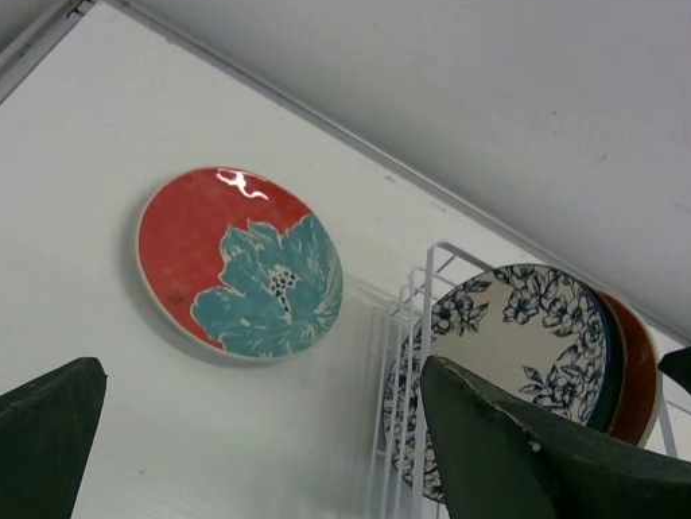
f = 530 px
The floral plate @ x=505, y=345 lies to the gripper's right.
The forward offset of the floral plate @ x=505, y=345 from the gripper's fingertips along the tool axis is 17 cm.
